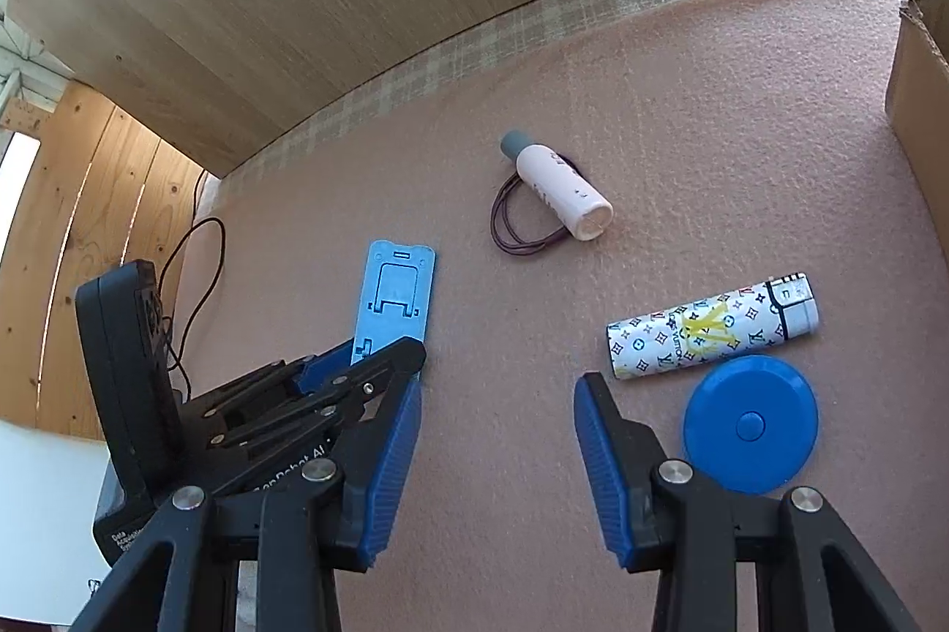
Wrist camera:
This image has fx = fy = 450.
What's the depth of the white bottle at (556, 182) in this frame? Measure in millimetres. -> approx. 188 mm
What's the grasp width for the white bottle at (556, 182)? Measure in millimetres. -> approx. 19 mm
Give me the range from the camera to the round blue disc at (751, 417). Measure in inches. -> approx. 5.0 in
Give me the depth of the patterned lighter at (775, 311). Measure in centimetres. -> approx. 13.5 cm
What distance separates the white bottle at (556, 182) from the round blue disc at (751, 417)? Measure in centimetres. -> approx. 12.1 cm
